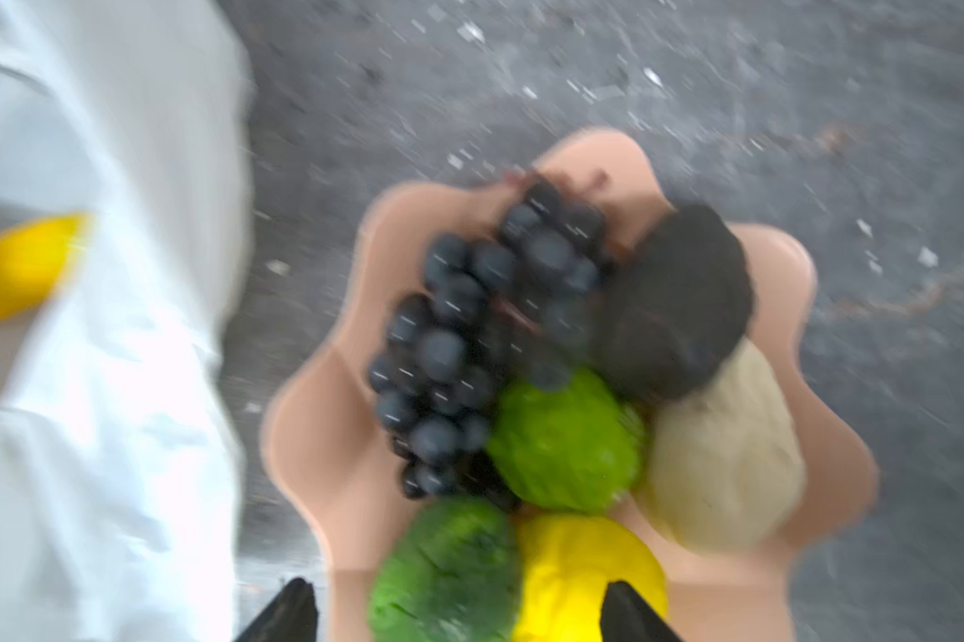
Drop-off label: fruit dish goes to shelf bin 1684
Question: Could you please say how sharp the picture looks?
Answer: Blurry, with visible motion blur.

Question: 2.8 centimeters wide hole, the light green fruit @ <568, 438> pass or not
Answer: No

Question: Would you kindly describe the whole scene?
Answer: A pinkish, wavy-edged dish holding a mix of fruit or produce in dark, green, yellow and beige tones sits on a worn grey surface. A white bag-like material with something yellow showing is on the left, and dark gripper tips appear at the bottom edge.

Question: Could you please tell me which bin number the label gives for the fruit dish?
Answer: The label gives bin 1684 for the fruit dish.

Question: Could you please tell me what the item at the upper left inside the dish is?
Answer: It is a bunch of dark grapes.

